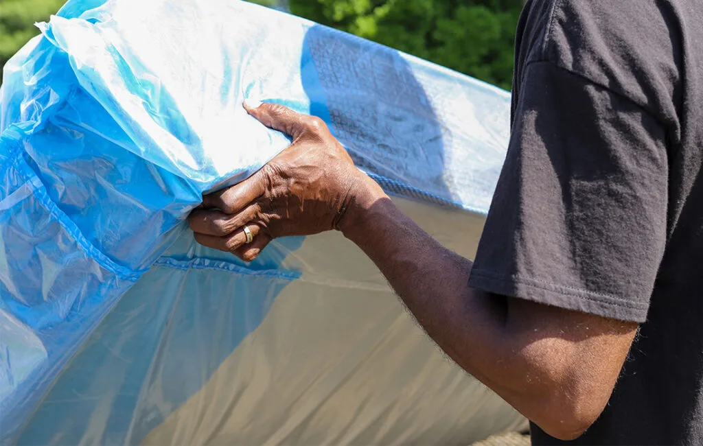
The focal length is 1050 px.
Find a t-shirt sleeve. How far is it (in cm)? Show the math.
Location: (577, 201)
Endpoints: (574, 308), (581, 77)
Span in the image = √((581 - 574)² + (308 - 77)²) = 231 px
Physical span ≈ 22.0 cm
Depth = focal length · physical span / span in the image = 1050 · 22.0 / 231 = 100.0 cm
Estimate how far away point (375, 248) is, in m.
1.170
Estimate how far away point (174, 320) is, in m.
1.317
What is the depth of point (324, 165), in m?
1.193
